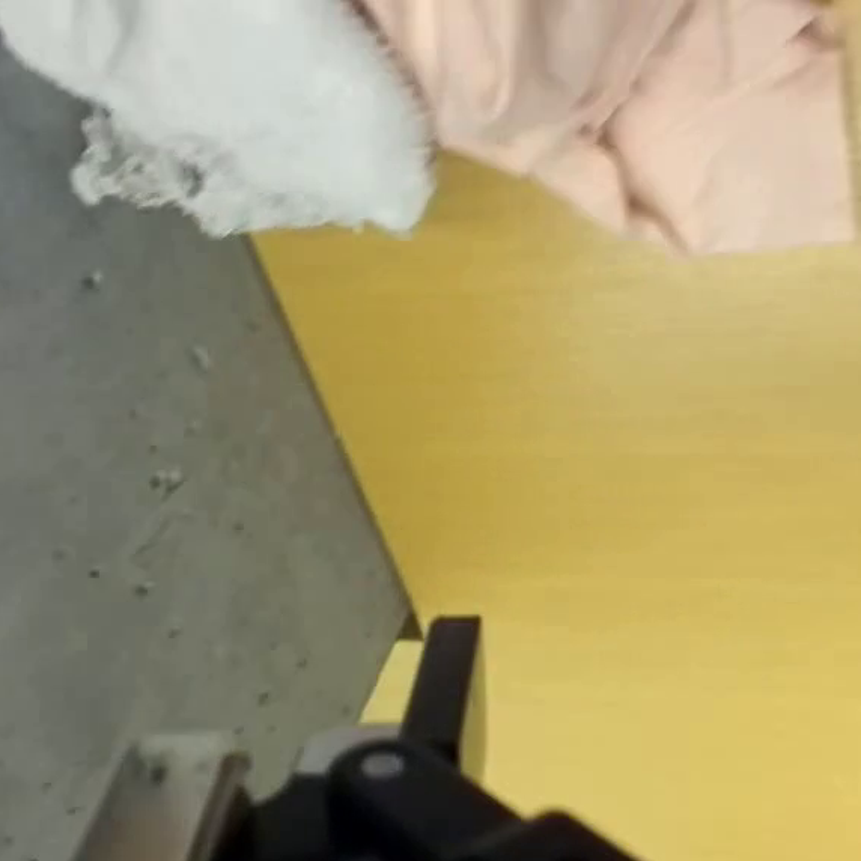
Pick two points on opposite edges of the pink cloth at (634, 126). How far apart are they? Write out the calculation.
Real size ≈ 17.0 cm
Opposite edges: (435, 126), (846, 126)
Size in pixels = 846 - 435 = 411 px
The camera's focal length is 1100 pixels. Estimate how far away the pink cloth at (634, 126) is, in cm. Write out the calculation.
Distance = focal length * real size / size in pixels = 1100 * 17.0 / 411 = 45.5 cm
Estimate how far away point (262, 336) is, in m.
0.603
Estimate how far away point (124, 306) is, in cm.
50.5
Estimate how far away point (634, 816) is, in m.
0.906
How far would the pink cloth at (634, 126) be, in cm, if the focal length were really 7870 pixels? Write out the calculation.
Distance = focal length * real size / size in pixels = 7870 * 17.0 / 411 = 325.5 cm
